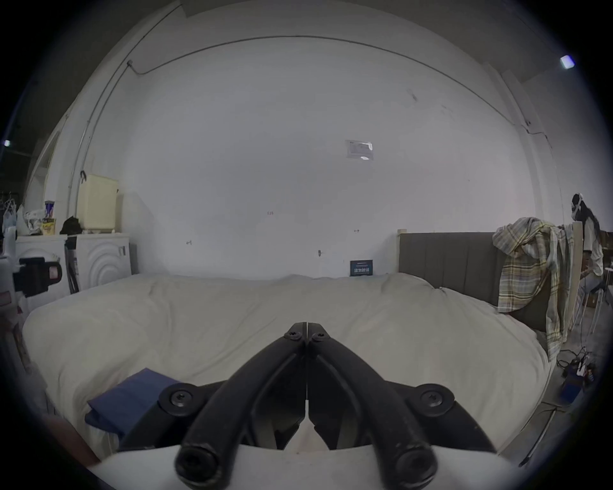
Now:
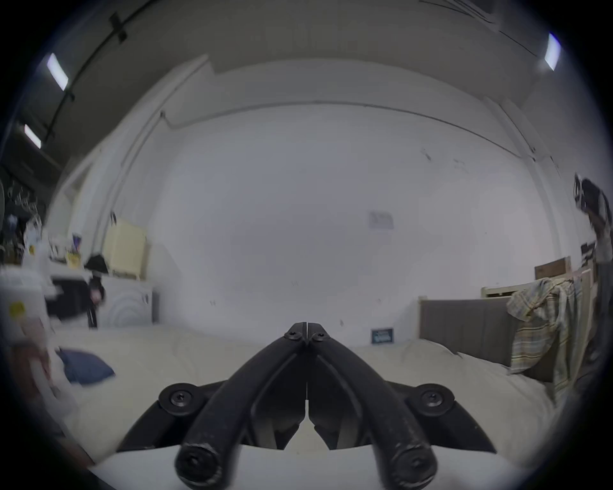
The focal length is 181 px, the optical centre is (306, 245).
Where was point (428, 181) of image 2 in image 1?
[414, 120]
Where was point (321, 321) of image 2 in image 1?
[298, 251]
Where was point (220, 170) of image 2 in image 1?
[191, 107]
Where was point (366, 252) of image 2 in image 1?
[344, 181]
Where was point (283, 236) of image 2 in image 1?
[258, 165]
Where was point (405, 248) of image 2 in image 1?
[386, 181]
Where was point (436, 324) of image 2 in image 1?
[416, 256]
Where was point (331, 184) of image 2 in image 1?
[309, 113]
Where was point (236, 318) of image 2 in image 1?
[213, 254]
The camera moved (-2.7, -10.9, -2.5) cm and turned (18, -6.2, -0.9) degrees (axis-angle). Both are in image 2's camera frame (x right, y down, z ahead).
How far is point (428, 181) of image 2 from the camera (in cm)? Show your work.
In image 1: (414, 120)
Lens distortion: too large to triangulate
Estimated depth ~ 149.1 cm
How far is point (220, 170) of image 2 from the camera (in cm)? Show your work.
In image 1: (191, 107)
Lens distortion: too large to triangulate
Estimated depth ~ 162.6 cm
